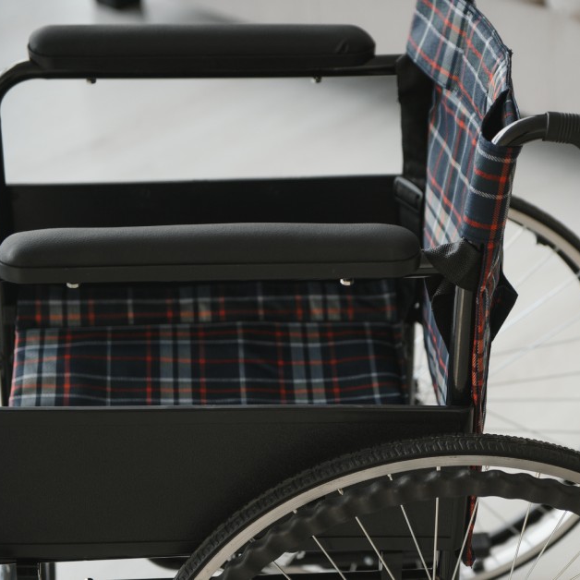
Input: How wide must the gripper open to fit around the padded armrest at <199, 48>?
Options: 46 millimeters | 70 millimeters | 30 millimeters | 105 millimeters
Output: 46 millimeters
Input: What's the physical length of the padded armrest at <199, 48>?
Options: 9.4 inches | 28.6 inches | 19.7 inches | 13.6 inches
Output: 13.6 inches
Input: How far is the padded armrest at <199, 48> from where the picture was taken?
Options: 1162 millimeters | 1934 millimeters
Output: 1934 millimeters
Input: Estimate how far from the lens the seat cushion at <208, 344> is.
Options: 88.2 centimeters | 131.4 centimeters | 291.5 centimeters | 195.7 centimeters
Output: 195.7 centimeters
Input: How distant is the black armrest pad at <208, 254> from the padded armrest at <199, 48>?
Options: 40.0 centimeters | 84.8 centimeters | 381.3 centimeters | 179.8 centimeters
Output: 40.0 centimeters
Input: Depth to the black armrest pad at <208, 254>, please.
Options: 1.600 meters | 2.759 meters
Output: 1.600 meters
